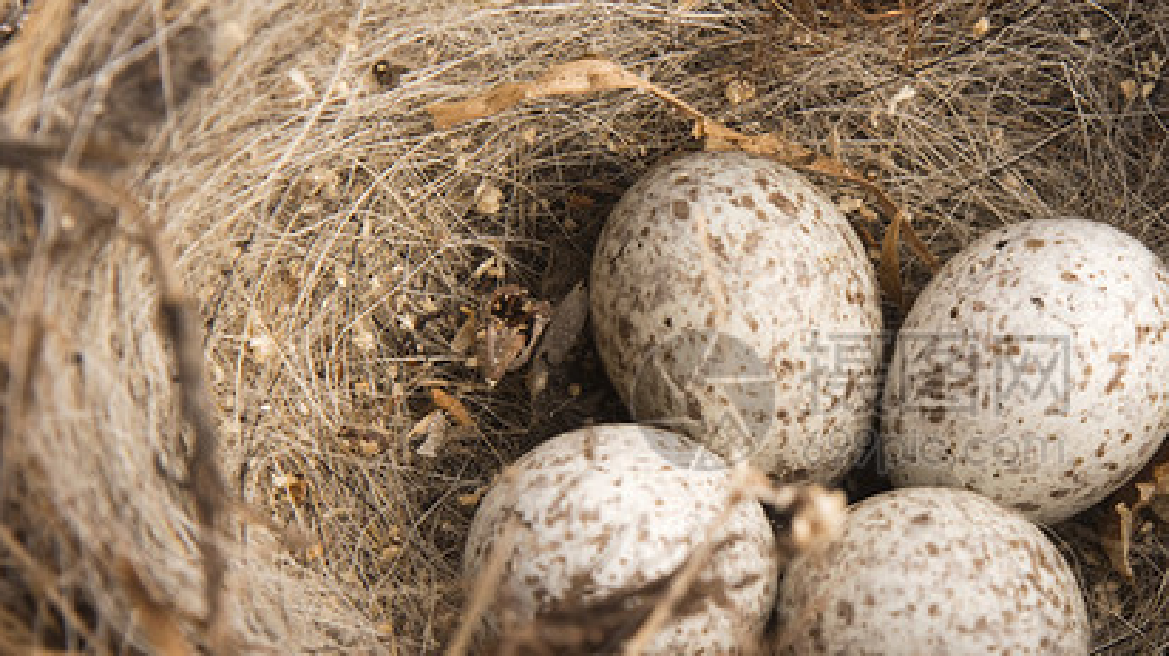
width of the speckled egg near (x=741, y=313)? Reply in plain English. That'd be about 0.6 inches.
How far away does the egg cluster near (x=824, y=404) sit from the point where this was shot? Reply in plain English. I'd estimate 3.9 inches.
